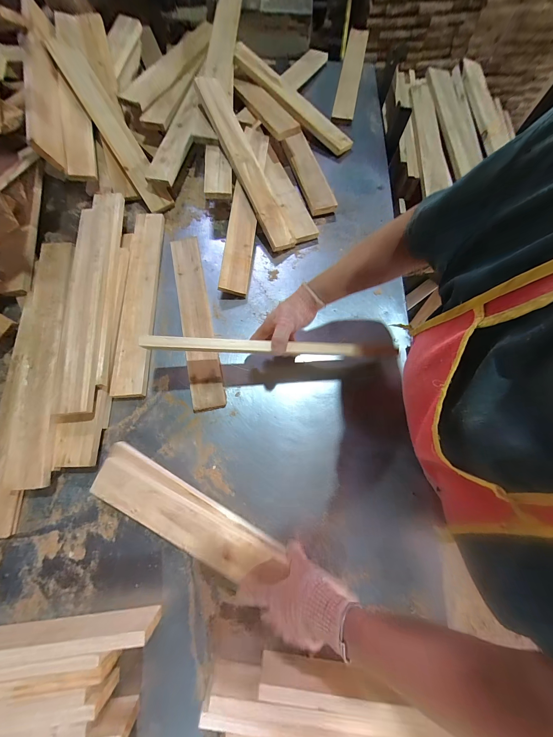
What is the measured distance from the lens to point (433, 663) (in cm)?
28.2

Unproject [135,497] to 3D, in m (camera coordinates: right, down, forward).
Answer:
(-0.259, 0.237, 0.482)

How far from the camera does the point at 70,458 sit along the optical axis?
50.3 cm

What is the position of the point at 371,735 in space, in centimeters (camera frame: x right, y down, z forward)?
(13.5, 52.5, 37.5)

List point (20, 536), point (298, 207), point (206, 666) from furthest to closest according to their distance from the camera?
point (298, 207) → point (20, 536) → point (206, 666)

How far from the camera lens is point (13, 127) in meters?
0.617

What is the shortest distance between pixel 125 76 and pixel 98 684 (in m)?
1.391

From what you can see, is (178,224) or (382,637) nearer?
(382,637)

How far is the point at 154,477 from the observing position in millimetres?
502

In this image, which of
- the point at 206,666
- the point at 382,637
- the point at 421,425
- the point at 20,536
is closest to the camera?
the point at 421,425

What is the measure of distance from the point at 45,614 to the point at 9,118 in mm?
1047

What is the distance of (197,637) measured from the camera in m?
0.450

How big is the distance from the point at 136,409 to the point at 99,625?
0.363m

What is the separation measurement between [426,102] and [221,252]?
0.918m

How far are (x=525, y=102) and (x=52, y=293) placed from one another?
259.9cm

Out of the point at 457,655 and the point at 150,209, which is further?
the point at 150,209

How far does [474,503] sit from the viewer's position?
0.228 meters

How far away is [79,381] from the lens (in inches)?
20.35

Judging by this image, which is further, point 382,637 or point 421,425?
point 382,637

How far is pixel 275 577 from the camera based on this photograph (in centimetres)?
43.0

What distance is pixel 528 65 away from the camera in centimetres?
140.2

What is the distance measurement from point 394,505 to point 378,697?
0.878 feet

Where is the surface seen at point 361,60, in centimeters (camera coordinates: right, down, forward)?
(35.9, -130.0, 110.8)
